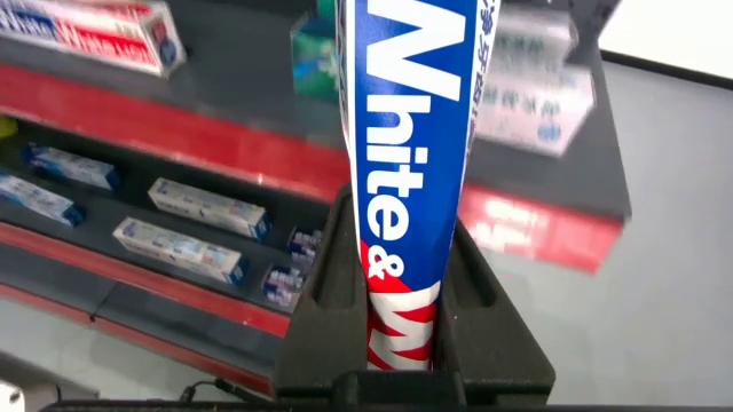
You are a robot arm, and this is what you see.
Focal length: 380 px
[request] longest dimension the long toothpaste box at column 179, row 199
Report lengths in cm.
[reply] 26.2
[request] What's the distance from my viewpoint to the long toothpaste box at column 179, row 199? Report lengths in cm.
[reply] 77.3
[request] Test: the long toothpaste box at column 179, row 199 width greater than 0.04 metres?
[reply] yes
